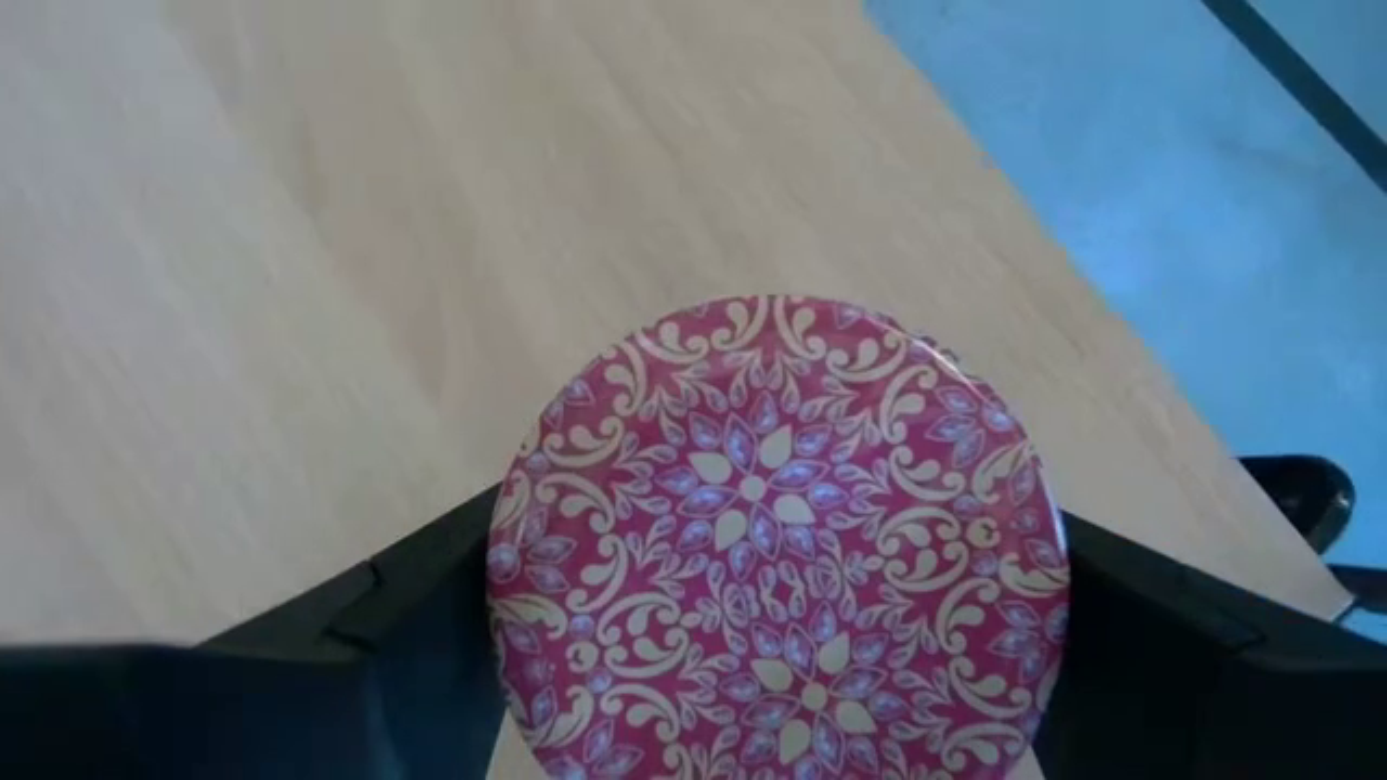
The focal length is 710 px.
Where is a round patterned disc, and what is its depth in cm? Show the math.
Position in the image: (776, 570)
Opposite edges: (490, 538), (1060, 538)
Span in the image = 1060 - 490 = 570 px
True span ≈ 6.1 cm
Depth = focal length * true span / span in the image = 710 * 6.1 / 570 = 7.6 cm
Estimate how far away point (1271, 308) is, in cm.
124.0
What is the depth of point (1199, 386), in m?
1.207
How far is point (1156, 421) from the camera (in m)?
0.141
